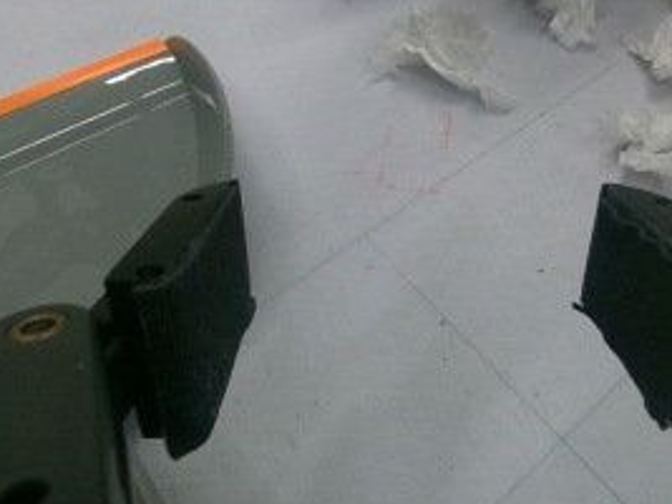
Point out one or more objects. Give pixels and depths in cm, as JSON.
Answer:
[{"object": "dustpan", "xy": [3, 185], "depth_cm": 21.4}]

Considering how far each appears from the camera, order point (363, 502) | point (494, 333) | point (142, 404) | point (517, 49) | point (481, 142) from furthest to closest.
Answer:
point (517, 49) > point (481, 142) > point (494, 333) > point (363, 502) > point (142, 404)

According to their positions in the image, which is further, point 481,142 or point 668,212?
point 481,142

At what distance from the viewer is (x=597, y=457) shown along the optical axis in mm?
150

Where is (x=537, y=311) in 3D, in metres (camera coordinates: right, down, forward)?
(0.067, 0.020, 0.175)

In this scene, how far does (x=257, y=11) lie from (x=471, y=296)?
173 millimetres

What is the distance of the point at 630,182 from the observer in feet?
0.658

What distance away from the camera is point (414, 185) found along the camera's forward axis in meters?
0.206

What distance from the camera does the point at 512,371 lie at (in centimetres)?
16.5

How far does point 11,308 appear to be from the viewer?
0.187m

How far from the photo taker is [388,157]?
0.213 metres

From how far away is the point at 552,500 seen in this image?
145 mm

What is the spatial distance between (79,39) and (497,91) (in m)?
0.186

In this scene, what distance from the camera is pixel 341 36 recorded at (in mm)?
252

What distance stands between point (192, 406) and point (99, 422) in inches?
0.84

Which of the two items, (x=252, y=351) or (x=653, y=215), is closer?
(x=653, y=215)

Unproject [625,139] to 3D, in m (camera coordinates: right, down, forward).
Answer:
(0.116, -0.045, 0.211)

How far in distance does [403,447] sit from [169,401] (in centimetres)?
9.3
